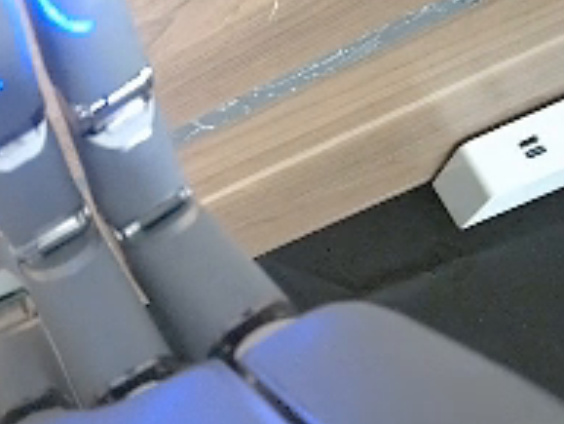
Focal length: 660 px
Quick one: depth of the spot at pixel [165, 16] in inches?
10.3

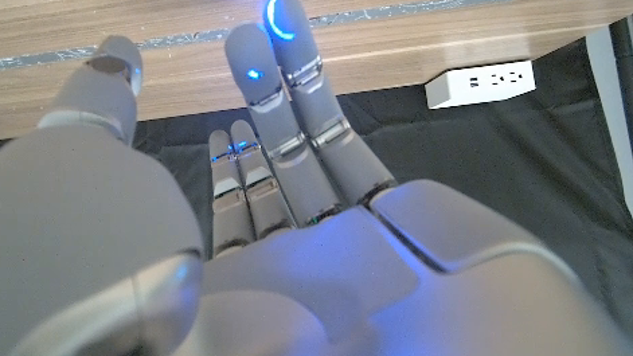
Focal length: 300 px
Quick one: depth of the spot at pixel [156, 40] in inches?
9.9

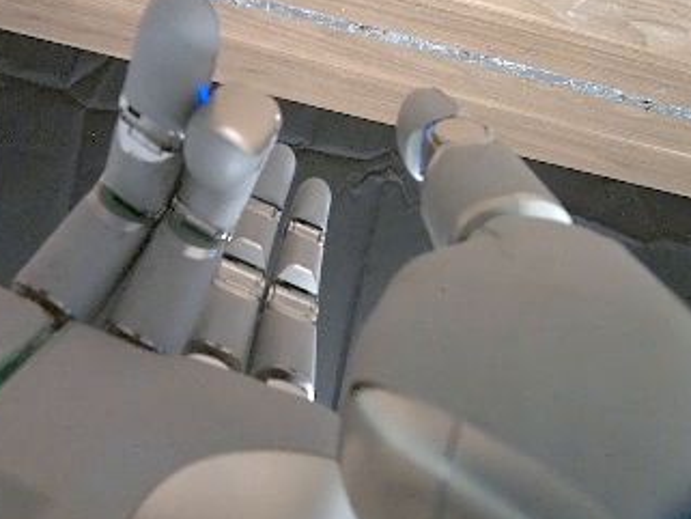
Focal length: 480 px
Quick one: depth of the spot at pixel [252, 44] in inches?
16.8

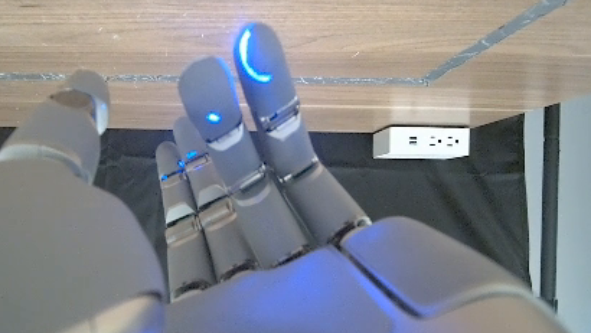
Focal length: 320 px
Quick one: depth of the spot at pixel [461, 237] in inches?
26.1

